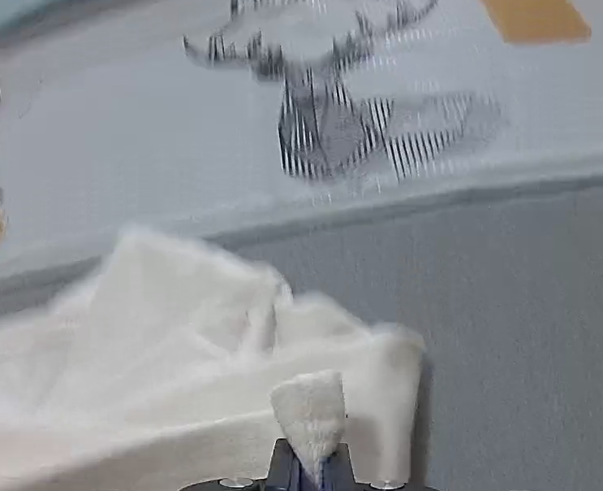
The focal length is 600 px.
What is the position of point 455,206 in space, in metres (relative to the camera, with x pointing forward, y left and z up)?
(0.280, -0.072, 0.019)

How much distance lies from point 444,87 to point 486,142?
56mm

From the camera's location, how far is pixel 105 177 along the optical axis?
0.360m

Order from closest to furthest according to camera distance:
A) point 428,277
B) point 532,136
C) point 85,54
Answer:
point 428,277, point 532,136, point 85,54

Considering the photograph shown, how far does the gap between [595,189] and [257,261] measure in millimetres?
165

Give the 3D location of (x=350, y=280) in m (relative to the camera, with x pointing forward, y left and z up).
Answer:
(0.265, -0.021, -0.015)

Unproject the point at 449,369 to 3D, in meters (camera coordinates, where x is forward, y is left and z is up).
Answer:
(0.226, -0.057, -0.047)

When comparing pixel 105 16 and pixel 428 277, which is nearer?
pixel 428 277

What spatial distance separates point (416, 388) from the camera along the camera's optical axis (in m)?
0.216

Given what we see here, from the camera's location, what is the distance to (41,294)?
305mm

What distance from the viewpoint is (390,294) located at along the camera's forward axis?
25.5cm

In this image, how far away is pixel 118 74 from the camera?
445 millimetres

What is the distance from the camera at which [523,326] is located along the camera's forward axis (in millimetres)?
230

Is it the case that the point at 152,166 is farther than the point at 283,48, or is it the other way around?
the point at 283,48

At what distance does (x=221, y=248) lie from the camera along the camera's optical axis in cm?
29.5

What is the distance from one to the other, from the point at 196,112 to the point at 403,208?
0.538 ft

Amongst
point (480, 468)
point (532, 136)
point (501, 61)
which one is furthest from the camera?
point (501, 61)

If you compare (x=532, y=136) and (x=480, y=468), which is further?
(x=532, y=136)

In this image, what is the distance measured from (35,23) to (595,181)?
564 millimetres

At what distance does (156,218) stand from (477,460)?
0.683ft

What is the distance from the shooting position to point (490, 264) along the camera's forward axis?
0.831 feet

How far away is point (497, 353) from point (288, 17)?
0.315m

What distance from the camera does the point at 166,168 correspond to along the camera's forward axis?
1.149 ft
